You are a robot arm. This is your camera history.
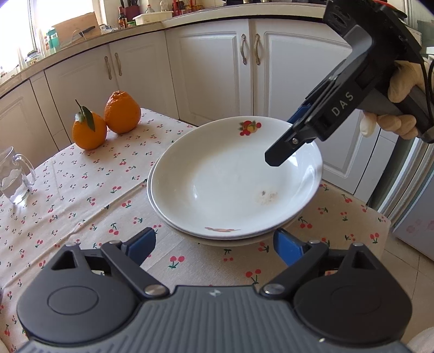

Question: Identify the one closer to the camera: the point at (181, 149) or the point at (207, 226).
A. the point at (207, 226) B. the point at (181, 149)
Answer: A. the point at (207, 226)

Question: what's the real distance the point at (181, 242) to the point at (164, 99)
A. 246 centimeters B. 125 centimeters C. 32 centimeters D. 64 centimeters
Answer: B. 125 centimeters

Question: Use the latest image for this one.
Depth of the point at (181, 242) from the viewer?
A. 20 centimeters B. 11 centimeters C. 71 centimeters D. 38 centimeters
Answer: A. 20 centimeters

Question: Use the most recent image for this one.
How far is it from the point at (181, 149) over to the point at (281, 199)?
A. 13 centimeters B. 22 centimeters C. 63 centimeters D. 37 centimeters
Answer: A. 13 centimeters

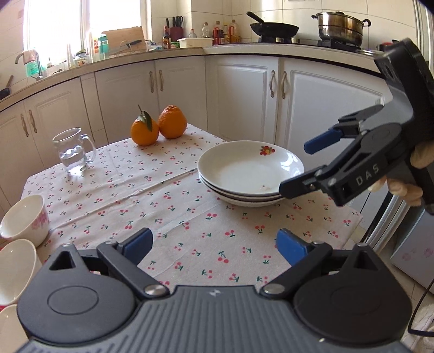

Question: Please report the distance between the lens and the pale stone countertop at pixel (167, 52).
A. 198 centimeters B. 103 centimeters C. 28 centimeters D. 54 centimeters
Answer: B. 103 centimeters

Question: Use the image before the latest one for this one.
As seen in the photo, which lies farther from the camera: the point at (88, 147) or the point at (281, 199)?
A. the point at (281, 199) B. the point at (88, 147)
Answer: B. the point at (88, 147)

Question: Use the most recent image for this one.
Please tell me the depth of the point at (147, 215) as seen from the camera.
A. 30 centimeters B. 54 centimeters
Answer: A. 30 centimeters

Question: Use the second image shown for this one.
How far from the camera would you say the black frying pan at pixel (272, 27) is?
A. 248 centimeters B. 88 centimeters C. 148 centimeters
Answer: B. 88 centimeters

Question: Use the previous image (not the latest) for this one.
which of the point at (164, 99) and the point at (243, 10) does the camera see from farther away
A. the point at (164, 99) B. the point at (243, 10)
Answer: A. the point at (164, 99)

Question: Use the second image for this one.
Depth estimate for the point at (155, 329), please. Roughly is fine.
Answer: 4 centimeters

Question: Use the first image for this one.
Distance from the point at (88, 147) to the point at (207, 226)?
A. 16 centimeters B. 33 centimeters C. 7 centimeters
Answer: B. 33 centimeters

